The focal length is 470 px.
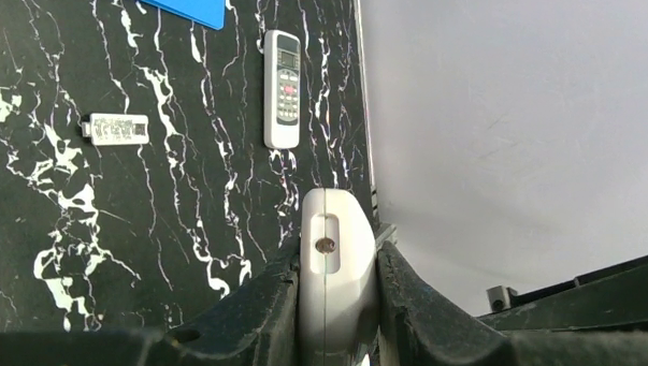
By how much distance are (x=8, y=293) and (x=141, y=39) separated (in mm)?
217

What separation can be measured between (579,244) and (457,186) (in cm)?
21.3

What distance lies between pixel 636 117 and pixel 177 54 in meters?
0.598

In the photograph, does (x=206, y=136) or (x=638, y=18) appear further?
(x=638, y=18)

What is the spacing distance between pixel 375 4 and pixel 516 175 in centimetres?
36.5

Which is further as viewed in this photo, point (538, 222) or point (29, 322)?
point (538, 222)

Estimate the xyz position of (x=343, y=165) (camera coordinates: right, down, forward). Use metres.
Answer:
(0.031, -0.026, 0.712)

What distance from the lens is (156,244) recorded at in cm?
42.0

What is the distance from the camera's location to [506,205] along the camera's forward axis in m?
0.756

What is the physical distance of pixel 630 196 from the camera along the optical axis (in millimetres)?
651

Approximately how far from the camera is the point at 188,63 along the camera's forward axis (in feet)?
1.445

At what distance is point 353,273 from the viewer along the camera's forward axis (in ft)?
0.366

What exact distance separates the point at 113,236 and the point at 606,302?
0.350 m

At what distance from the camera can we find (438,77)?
2.471 ft

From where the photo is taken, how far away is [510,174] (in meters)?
0.736

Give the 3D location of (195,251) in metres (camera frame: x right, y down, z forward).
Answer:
(-0.125, 0.067, 0.460)

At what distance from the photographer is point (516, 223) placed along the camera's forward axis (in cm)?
75.6

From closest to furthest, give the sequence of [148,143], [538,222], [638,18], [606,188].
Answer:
[148,143], [638,18], [606,188], [538,222]

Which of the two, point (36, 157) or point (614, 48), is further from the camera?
point (614, 48)

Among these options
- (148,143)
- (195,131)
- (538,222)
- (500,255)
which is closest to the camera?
(148,143)

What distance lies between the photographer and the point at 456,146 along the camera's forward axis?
30.34 inches

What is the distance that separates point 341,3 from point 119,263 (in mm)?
479

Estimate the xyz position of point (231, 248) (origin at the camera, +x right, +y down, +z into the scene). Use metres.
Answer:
(-0.099, 0.071, 0.506)
